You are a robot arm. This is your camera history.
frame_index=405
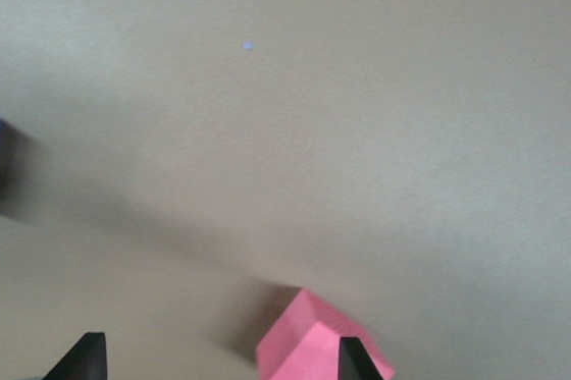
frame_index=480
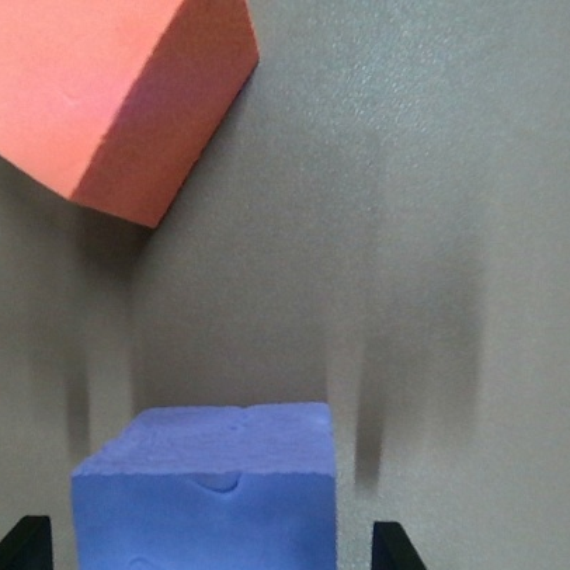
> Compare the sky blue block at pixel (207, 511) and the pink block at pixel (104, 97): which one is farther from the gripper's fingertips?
The pink block.
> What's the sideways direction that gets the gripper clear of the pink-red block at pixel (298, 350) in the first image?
Left.
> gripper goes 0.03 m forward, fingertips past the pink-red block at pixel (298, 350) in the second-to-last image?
No.
